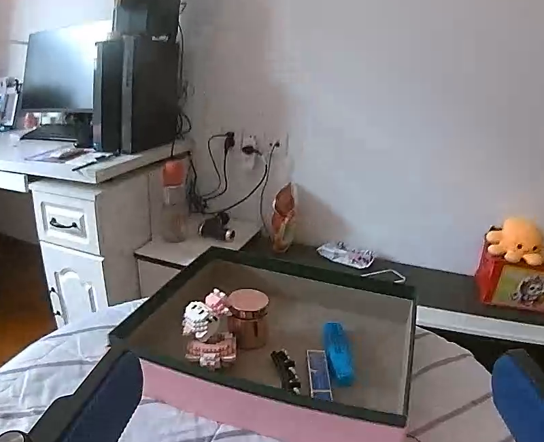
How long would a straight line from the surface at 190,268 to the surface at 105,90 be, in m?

The surface at 190,268 and the surface at 105,90 are 0.94 metres apart.

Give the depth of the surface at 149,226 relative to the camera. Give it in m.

The surface at 149,226 appears at a camera distance of 1.36 metres.

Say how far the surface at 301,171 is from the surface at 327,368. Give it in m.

The estimated distance from the surface at 327,368 to the surface at 301,171 is 1.07 metres.

